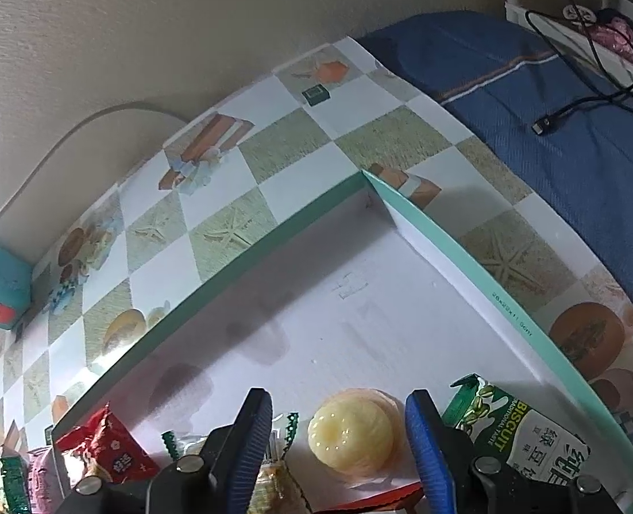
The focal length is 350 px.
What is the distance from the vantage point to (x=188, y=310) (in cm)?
19.8

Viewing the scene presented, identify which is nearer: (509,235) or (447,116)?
(509,235)

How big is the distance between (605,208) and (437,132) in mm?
130

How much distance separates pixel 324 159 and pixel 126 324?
0.20 m

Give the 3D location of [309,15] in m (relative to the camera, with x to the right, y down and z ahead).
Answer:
(-0.011, -0.266, 0.321)

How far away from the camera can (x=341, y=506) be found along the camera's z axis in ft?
0.39

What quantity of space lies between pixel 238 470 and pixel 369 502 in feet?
0.25

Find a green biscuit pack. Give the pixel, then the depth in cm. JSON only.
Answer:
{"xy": [517, 439], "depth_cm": 11.0}

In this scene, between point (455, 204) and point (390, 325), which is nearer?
point (390, 325)

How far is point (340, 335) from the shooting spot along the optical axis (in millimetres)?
185

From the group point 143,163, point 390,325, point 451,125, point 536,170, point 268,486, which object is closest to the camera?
point 268,486

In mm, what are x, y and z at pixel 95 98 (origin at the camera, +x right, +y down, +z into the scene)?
(-225, -169, 283)

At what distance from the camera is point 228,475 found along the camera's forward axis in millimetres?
70

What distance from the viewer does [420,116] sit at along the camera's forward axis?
249 mm

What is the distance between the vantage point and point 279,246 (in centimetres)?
20.4

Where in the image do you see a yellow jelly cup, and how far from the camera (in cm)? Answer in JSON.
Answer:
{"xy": [354, 433], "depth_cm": 12.3}

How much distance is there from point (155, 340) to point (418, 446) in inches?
6.68

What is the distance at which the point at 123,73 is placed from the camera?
0.28 meters

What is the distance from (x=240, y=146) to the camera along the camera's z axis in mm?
298
